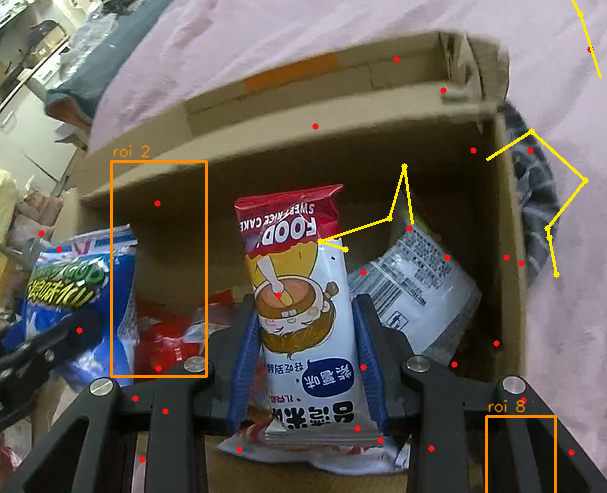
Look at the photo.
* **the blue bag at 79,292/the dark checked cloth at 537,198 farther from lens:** dark checked cloth
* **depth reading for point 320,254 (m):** 0.11
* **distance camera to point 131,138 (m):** 0.26
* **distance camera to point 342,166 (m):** 0.16
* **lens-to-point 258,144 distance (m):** 0.14
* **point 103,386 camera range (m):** 0.07
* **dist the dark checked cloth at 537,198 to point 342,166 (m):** 0.15
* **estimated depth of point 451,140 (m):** 0.13
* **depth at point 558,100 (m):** 0.22
